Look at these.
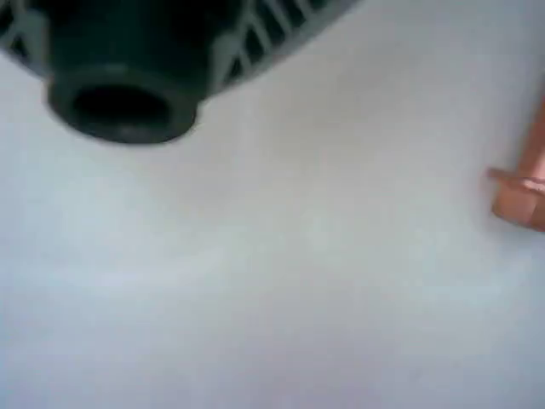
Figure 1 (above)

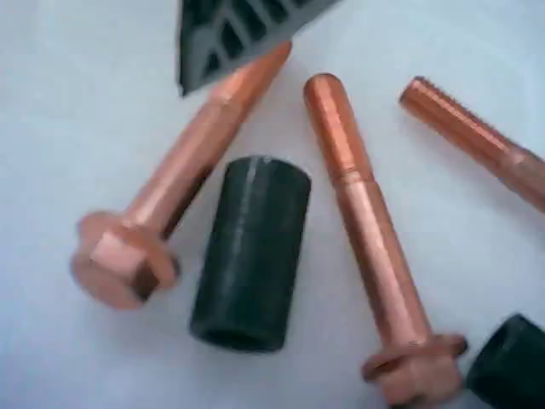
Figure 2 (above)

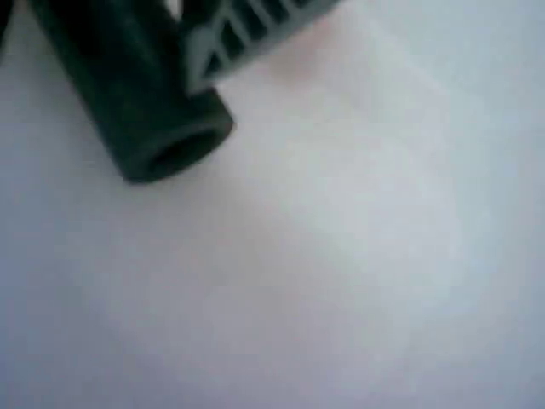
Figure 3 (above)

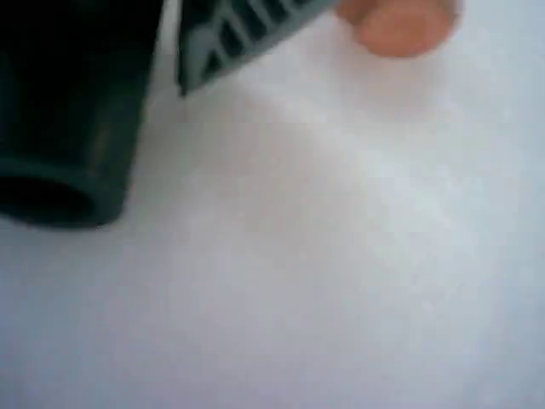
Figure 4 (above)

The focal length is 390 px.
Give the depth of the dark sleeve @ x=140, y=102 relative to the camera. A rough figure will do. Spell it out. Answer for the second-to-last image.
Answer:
one hundred thirteen millimetres
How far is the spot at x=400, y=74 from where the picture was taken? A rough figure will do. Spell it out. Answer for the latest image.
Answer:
one hundred nineteen millimetres
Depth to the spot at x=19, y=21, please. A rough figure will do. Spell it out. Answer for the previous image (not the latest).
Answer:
one hundred forty-three millimetres
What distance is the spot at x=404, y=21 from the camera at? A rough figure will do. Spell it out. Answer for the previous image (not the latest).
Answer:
one hundred thirty-nine millimetres
